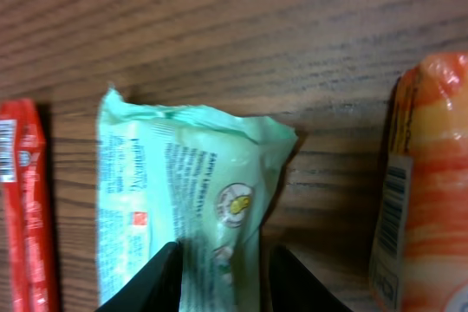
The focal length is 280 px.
Were the pasta package at (439, 263) exchanged with an item placed at the very middle of the picture, in which direction, right or left, would the item be carried?
[1] left
[2] right
-> 2
Horizontally speaking, is the pasta package at (439, 263) between the teal packet at (192, 159) and the left edge of the image?
[1] yes
[2] no
-> 2
Reading the photo as a north-up map, which of the pasta package at (439, 263) or the teal packet at (192, 159) would you reach first when walking in from its southern edge?
[1] the teal packet
[2] the pasta package
-> 2
